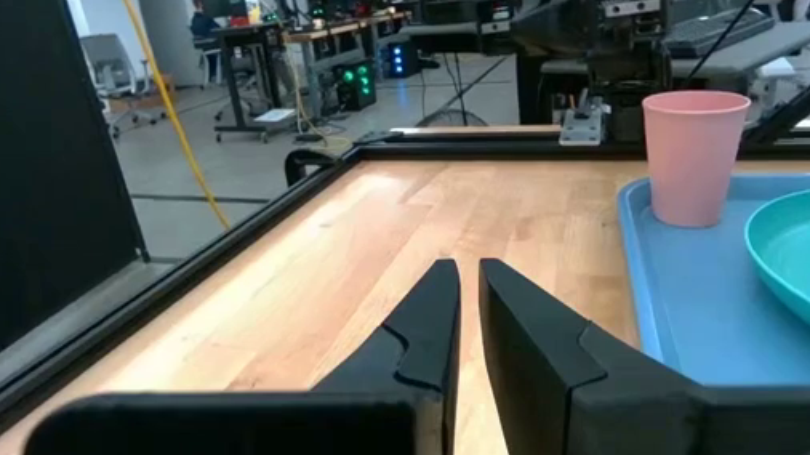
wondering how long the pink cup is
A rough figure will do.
12 cm, roughly.
